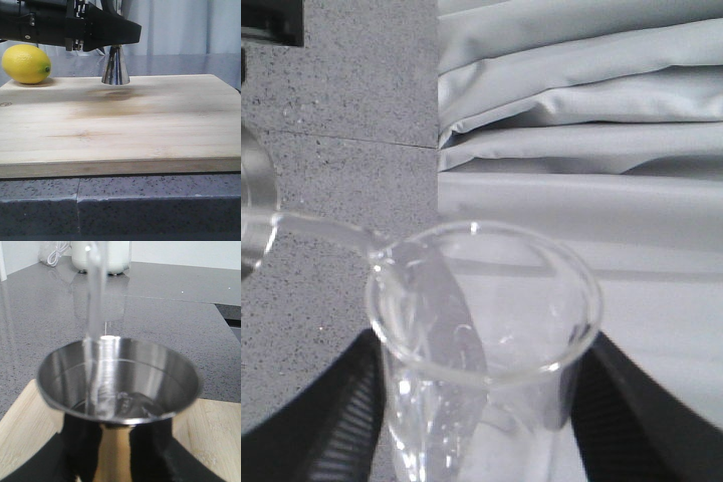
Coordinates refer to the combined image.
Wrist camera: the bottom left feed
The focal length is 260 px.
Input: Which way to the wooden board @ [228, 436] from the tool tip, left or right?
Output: right
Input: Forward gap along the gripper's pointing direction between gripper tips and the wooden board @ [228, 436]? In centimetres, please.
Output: 10.7 centimetres
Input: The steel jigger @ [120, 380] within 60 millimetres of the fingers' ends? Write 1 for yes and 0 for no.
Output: 1
